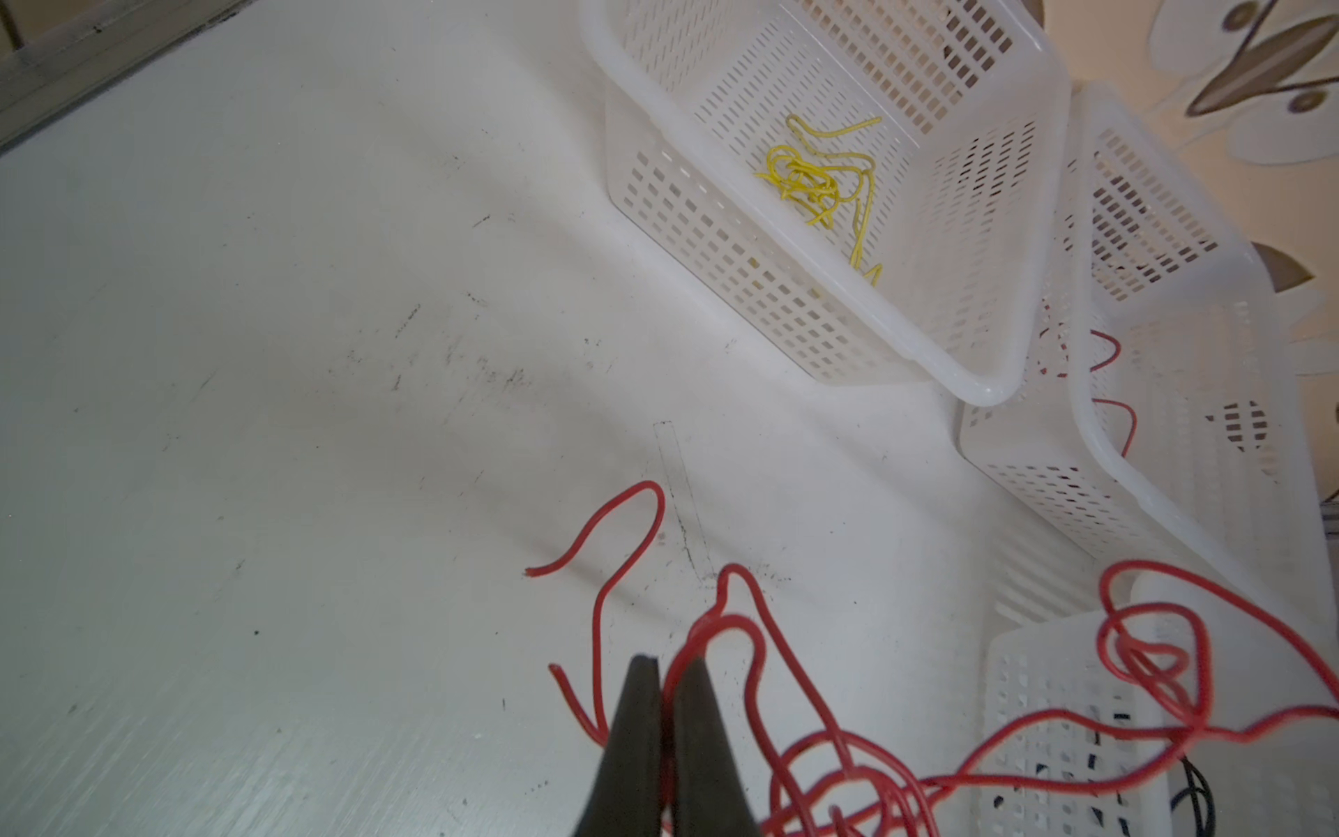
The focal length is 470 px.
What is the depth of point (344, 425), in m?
0.206
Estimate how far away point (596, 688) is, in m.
0.218
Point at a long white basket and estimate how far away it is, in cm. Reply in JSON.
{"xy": [950, 68], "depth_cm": 39.0}
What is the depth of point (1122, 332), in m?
0.492
